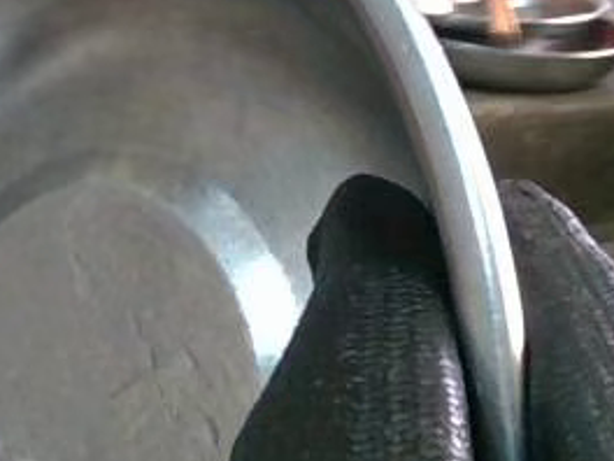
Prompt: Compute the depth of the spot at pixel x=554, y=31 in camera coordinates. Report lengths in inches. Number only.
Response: 20.9

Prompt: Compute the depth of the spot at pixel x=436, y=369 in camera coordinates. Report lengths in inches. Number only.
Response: 2.5

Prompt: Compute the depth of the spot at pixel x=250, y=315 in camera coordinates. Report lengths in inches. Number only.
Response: 5.2

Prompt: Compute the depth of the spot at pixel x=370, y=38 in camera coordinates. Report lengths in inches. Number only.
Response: 3.2

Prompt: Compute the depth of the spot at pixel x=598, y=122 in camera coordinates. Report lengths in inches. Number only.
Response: 20.9

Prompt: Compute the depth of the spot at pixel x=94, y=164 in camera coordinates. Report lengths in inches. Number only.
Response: 6.2

